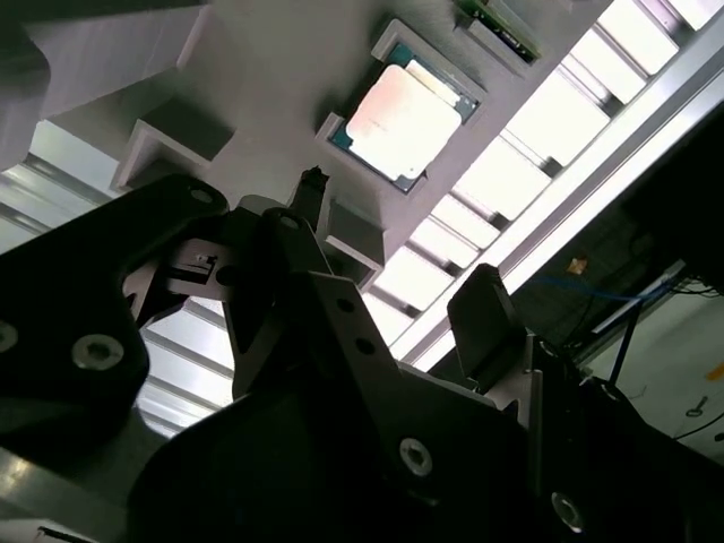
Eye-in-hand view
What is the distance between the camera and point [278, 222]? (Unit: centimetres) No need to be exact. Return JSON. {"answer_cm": 11}
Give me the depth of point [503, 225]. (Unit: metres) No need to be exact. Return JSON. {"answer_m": 0.26}
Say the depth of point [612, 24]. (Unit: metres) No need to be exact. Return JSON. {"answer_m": 0.20}
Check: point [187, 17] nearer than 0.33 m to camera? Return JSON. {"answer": true}
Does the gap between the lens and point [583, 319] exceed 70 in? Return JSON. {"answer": false}
